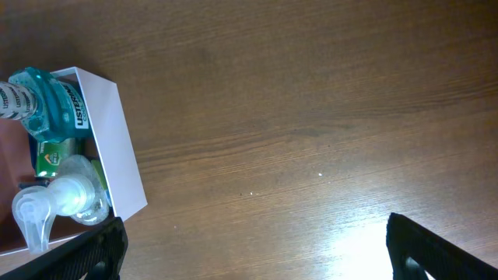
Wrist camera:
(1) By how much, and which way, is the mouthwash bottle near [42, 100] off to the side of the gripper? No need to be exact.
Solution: 20 centimetres left.
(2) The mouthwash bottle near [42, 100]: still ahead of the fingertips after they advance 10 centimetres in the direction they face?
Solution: Yes.
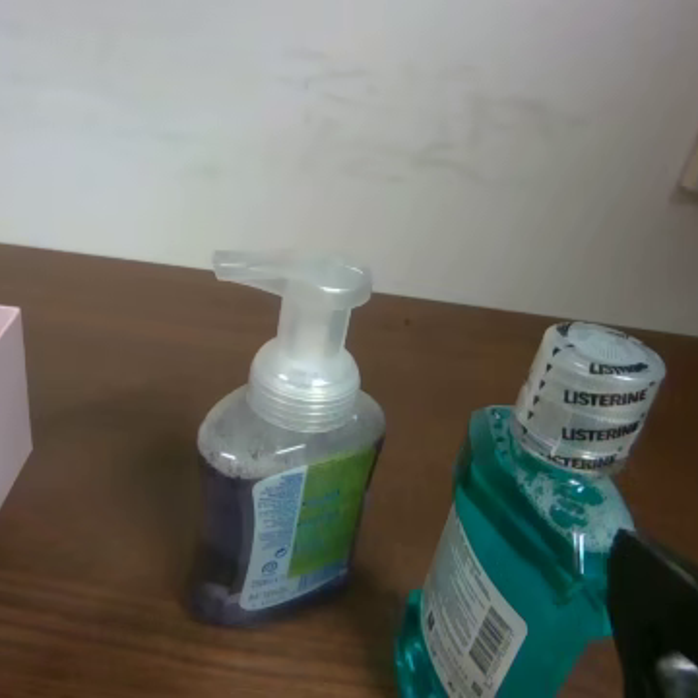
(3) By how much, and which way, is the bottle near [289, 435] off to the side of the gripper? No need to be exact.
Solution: 1 centimetre right.
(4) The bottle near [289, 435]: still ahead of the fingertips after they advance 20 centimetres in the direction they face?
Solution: No.
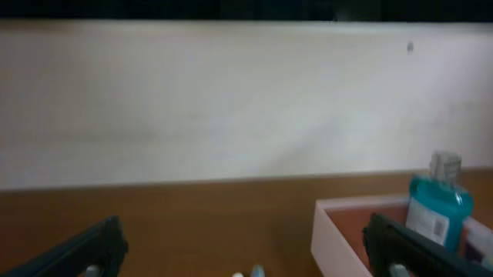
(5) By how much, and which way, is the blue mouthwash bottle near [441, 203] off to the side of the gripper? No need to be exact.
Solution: 26 centimetres right.
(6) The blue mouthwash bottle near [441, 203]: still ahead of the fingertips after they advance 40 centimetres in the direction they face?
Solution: No.
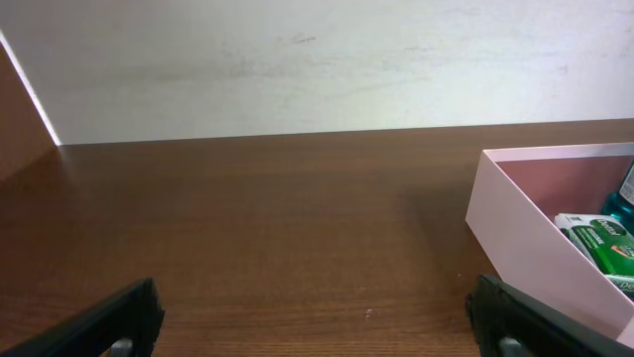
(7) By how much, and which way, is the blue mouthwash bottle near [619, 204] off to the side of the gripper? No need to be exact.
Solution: 32 centimetres right.
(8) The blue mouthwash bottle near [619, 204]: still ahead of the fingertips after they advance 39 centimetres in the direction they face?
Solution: No.
